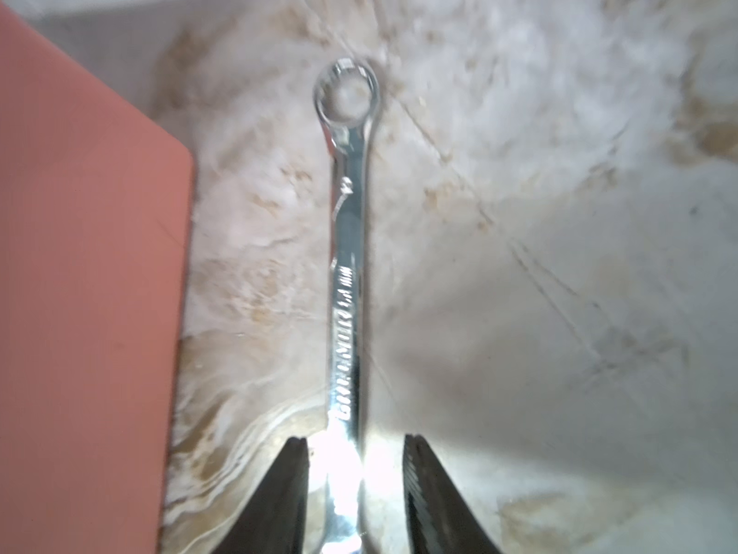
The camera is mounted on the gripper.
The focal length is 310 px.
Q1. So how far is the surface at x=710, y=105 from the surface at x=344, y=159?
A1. 5.2 inches.

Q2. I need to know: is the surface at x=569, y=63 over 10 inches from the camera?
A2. No.

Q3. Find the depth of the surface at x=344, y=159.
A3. 5.3 inches.

